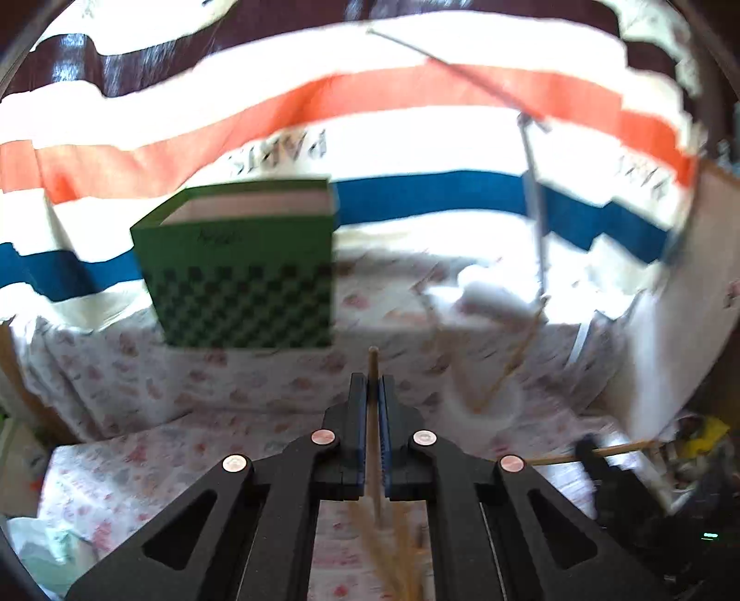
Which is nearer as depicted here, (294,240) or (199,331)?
(294,240)

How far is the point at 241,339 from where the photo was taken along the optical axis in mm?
242

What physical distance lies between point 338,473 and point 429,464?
25mm

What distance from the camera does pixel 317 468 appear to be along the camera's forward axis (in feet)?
0.224

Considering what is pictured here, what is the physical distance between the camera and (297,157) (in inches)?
11.50

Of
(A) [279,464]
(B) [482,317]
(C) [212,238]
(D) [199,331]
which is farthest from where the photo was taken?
(B) [482,317]

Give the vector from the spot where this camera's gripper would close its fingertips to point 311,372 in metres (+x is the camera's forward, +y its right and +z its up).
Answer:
(0.182, -0.065, -0.037)

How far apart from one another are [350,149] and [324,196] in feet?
0.224

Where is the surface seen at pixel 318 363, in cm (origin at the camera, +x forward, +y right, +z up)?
(30.5, -5.5, -6.0)

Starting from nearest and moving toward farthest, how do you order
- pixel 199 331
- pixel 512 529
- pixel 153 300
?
pixel 512 529, pixel 153 300, pixel 199 331

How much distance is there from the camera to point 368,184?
320mm

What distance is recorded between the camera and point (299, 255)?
20.2cm

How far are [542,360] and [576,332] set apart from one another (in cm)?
7.3

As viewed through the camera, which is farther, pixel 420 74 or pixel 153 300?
pixel 420 74

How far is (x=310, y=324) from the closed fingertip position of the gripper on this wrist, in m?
0.126

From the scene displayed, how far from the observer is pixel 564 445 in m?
0.318

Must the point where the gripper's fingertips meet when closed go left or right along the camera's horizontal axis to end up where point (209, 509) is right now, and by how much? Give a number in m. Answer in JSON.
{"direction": "left", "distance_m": 0.039}

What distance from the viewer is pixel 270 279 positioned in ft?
0.687

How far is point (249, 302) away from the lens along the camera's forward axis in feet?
0.720

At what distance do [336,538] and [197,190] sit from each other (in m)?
0.414

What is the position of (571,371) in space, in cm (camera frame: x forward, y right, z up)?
(40.7, 36.5, -11.2)

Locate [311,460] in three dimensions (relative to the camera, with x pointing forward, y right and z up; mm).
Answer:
(67, -15, -40)

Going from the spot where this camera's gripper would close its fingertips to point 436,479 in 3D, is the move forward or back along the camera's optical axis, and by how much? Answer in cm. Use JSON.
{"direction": "back", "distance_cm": 6.8}

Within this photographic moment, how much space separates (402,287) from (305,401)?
0.192m

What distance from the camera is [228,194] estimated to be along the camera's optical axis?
276mm

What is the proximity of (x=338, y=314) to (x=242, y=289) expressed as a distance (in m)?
0.119
